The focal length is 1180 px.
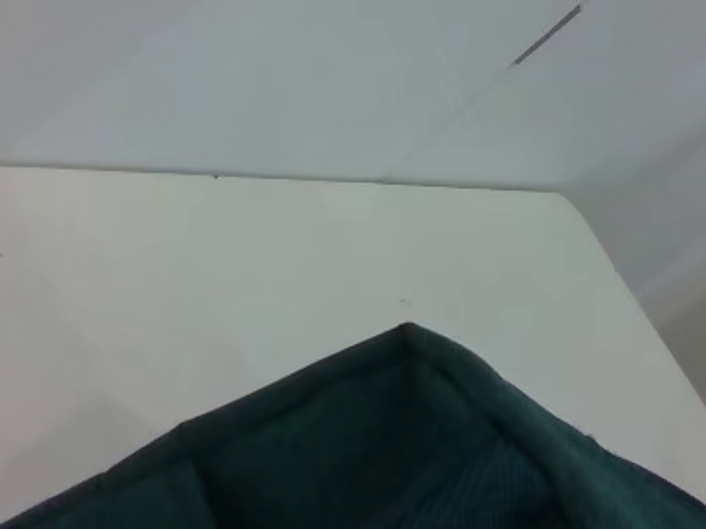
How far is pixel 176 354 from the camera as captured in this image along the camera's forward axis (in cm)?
45.9

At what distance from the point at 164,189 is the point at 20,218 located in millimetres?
83

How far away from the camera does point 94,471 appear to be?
399 mm

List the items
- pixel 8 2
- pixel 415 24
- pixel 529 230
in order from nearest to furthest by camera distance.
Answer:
pixel 8 2 < pixel 415 24 < pixel 529 230

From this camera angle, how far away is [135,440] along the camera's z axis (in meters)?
0.420

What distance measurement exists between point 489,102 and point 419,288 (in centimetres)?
10.4

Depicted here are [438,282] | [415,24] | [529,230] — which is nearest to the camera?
[415,24]

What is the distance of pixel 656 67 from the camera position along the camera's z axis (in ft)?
2.232

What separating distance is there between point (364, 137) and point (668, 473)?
0.285 meters

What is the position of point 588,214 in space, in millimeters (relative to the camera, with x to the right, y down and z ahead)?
(182, -38, 914)

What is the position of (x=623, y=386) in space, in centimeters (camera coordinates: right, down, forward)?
(16.5, 7.4, 72.5)

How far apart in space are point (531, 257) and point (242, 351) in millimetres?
294

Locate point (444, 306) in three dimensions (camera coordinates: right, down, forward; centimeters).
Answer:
(4.8, 2.2, 62.6)

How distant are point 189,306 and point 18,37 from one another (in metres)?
0.139

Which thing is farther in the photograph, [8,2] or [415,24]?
[415,24]

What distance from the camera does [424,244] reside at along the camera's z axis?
2.123 feet

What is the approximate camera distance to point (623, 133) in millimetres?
769

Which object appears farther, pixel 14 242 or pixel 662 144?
pixel 662 144

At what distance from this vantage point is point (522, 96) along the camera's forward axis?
62.7cm

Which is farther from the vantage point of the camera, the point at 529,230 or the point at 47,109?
the point at 529,230

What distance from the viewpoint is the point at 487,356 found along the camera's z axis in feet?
2.058

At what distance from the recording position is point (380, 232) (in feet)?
2.033

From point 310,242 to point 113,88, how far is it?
15.8 centimetres
